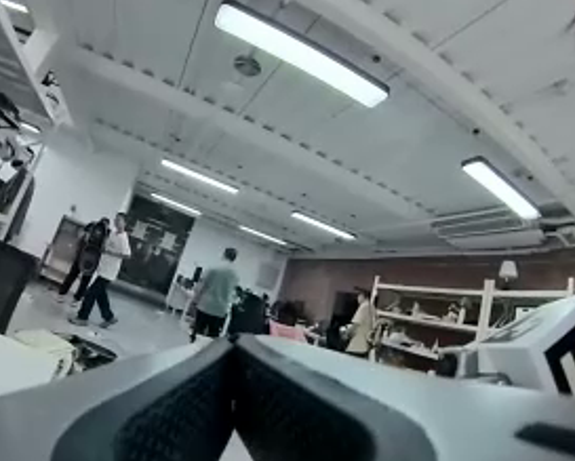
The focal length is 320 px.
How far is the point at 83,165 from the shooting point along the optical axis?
423.2 centimetres

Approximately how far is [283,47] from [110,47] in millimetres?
2035

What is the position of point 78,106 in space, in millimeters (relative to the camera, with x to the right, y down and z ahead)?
(-2818, -1664, 3520)

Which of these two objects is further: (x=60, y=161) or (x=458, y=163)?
(x=60, y=161)

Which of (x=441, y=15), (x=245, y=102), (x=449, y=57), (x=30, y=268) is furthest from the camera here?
(x=245, y=102)

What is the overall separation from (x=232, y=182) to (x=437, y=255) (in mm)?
3268

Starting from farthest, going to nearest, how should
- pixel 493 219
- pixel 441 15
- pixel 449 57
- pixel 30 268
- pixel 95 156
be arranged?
pixel 95 156
pixel 493 219
pixel 449 57
pixel 441 15
pixel 30 268

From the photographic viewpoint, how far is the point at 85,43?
2.468 meters

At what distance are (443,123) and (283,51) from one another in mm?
1598

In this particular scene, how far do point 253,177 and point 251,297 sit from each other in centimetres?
239.5

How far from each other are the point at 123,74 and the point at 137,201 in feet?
8.342

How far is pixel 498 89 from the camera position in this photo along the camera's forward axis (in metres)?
2.017

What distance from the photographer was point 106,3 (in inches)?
76.04

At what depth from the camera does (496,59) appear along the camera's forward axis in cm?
178.4

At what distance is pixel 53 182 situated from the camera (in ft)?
13.276

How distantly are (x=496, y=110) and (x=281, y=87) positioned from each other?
1.758m

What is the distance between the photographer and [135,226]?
4.806 m

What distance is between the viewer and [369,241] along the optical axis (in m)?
5.382

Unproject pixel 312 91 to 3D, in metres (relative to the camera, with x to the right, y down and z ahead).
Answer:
(0.250, -1.204, 2.638)

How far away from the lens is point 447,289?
4.098 metres

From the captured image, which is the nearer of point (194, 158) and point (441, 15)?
point (441, 15)

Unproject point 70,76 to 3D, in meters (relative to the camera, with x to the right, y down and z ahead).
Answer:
(-2.490, -1.764, 2.867)

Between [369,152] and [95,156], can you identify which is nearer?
[369,152]
